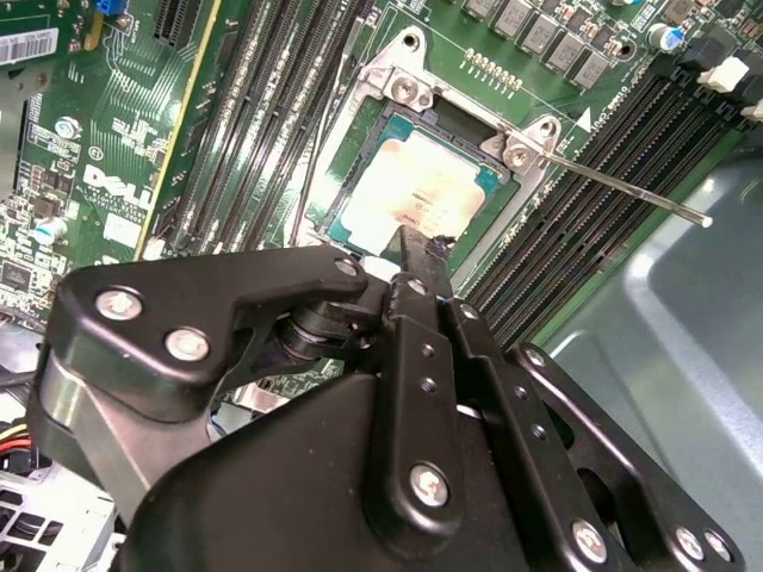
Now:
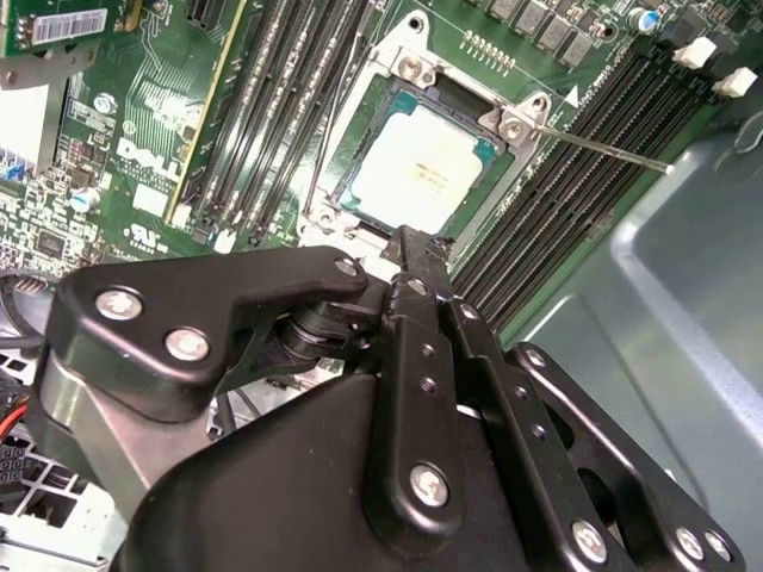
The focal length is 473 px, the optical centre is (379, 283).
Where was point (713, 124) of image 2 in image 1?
[739, 150]
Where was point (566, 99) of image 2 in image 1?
[578, 123]
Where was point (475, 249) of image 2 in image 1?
[476, 282]
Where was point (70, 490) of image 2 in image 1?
[39, 540]
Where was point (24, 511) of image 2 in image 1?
out of view
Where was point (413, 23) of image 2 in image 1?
[407, 40]
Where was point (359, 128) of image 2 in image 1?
[349, 154]
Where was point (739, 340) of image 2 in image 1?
out of view
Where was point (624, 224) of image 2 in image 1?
[639, 256]
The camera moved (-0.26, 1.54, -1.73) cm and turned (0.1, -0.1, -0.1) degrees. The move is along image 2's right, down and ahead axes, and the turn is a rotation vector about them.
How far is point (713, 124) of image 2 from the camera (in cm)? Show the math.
In image 1: (739, 150)
Lens distortion: small
With the camera's turn undone = (739, 150) rotated by (-0.1, 0.1, 0.1) degrees = (740, 151)
Shift in x = 740 − 713 = 27 px
Pixels from centre = 740 − 379 = 361 px
Depth = (focal length × move right − pixels from centre × move ahead) ÷ shift = (473 × (-0.26) − 361 × (-1.73)) ÷ 27 = (-122.98 − (-624.53)) ÷ 27 = 501.55 ÷ 27 = 18.6 cm
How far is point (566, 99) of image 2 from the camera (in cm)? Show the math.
In image 1: (578, 123)
Lens distortion: small
With the camera's turn undone = (578, 123) rotated by (-0.1, 0.1, 0.1) degrees = (579, 124)
Shift in y = 124 − 99 = 25 px
Pixels from centre = 124 − 283 = -159 px
Depth = (focal length × move down − pixels from centre × move ahead) ÷ shift = (473 × 1.54 − (-159) × (-1.73)) ÷ 25 = (728.42 − 275.07) ÷ 25 = 453.35 ÷ 25 = 18.1 cm
